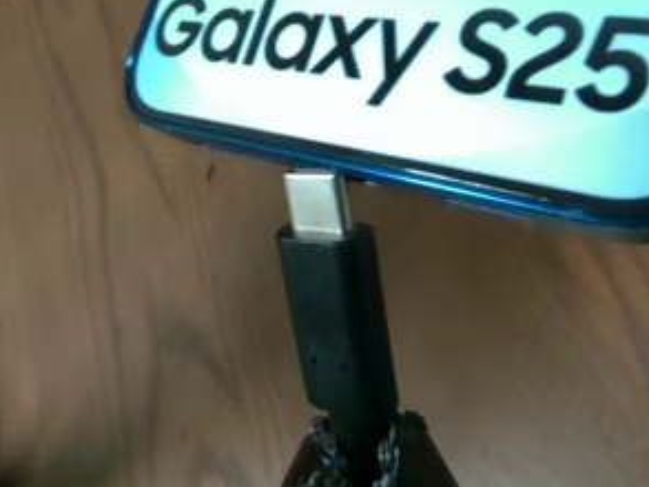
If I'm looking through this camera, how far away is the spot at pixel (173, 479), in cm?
40.8 cm
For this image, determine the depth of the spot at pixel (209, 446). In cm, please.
40.5 cm
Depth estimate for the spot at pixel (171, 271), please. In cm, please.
47.3 cm
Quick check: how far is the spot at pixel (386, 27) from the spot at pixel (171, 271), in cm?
40.8 cm
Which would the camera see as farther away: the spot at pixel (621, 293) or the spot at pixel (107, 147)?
The spot at pixel (107, 147)
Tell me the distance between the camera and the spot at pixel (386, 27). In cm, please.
8.1 cm
